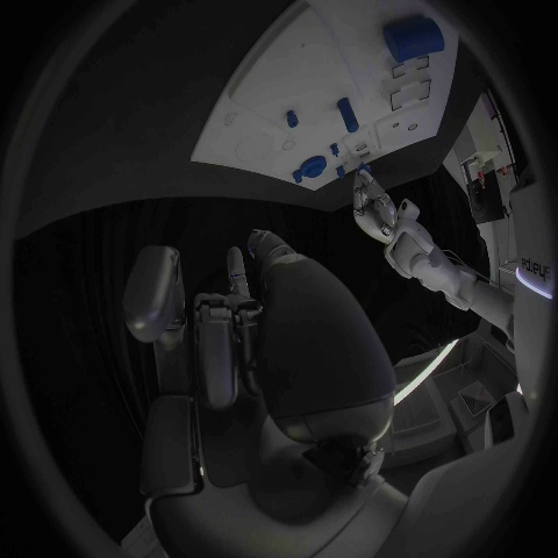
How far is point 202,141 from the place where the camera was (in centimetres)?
17.1

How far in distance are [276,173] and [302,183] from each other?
113 millimetres

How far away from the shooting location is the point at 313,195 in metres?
0.54

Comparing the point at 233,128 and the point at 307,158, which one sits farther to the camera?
the point at 307,158

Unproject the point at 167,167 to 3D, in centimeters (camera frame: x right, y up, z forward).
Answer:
(-17.3, 14.3, 19.0)

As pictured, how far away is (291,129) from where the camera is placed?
18.4cm

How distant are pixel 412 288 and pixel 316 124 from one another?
3.875 ft

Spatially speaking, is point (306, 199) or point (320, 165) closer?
point (320, 165)

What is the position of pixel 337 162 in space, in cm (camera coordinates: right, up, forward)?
(15.2, 22.9, 32.3)

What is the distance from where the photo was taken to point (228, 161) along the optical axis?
0.762 ft

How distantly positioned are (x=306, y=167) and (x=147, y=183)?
0.31 meters

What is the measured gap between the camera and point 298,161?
0.29 meters

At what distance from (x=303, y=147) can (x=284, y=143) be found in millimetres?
44

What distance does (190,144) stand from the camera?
0.562ft

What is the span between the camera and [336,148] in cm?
25.4

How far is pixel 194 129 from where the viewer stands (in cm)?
15.2

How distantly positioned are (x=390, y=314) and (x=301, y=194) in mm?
986

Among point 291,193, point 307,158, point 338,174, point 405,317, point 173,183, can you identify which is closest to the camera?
point 173,183

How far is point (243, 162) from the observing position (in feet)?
0.82

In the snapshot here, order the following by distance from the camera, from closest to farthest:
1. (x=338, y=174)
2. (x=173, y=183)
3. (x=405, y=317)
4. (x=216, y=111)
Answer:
1. (x=216, y=111)
2. (x=173, y=183)
3. (x=338, y=174)
4. (x=405, y=317)

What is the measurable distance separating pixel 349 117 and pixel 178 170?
26.4 cm

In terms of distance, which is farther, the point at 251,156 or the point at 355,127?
the point at 251,156

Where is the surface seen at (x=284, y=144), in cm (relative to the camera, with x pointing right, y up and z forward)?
(1.5, 18.7, 23.3)
